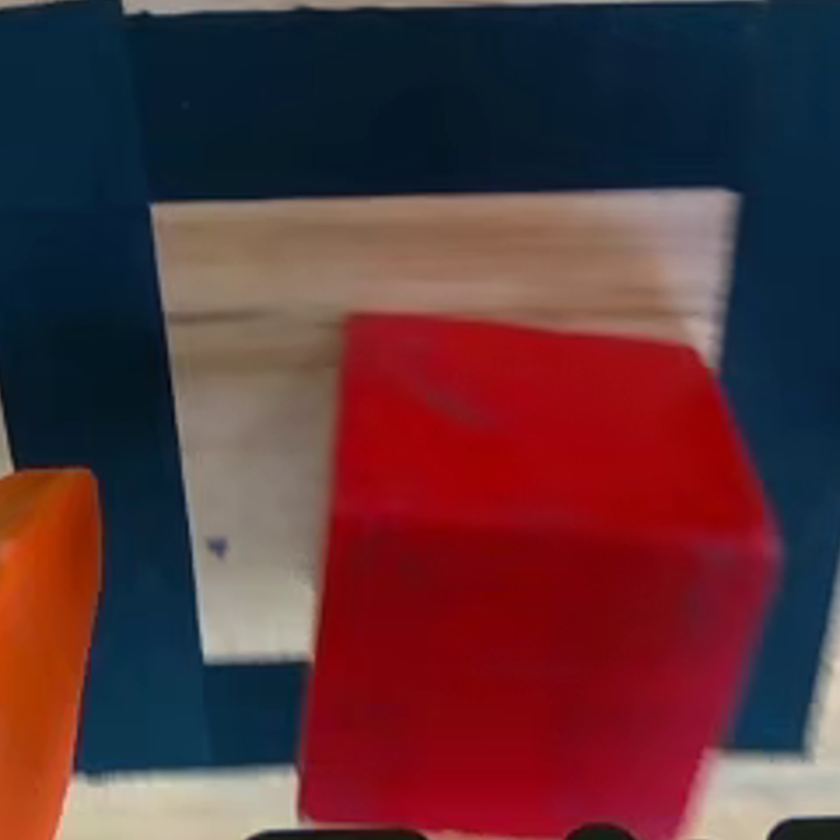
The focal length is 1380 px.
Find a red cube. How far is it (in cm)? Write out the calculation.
Position in the image: (547, 530)
Endpoints: (328, 563), (763, 608)
Size in pixels = sqrt((763 - 328)^2 + (608 - 563)^2) = 437 px
Actual size ≈ 3.6 cm
Distance = focal length * actual size / size in pixels = 1380 * 3.6 / 437 = 11.4 cm
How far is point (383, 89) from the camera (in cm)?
14.0
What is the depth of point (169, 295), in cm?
15.1
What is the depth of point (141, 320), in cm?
15.3
